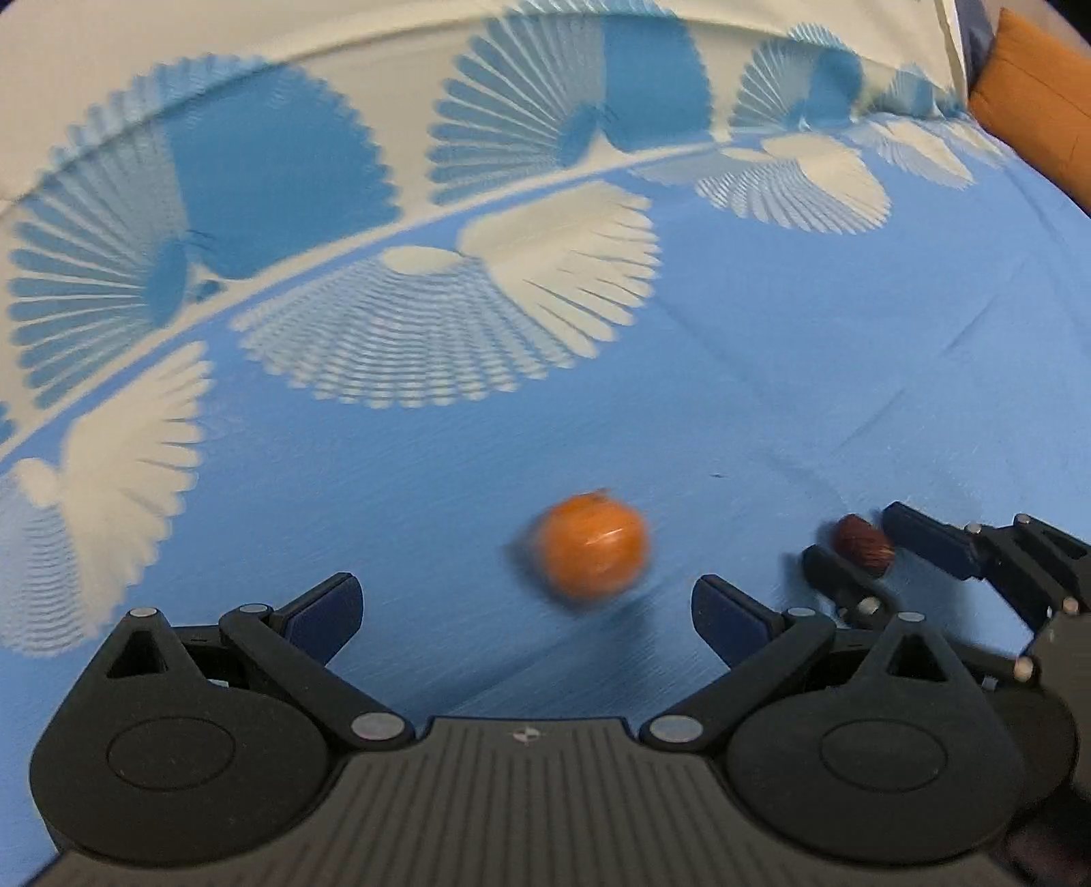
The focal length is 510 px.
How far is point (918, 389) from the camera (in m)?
0.223
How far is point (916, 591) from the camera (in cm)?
16.7
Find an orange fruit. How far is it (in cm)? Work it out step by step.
Position in the image: (591, 546)
Opposite edges: (566, 499), (614, 596)
Span in pixels = √((614 - 566)² + (596 - 499)²) = 108 px
Real span ≈ 3.7 cm
Depth = focal length · real span / span in pixels = 510 · 3.7 / 108 = 17.5 cm
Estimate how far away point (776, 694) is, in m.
0.067
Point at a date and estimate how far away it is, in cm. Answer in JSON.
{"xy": [862, 540], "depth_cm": 17.1}
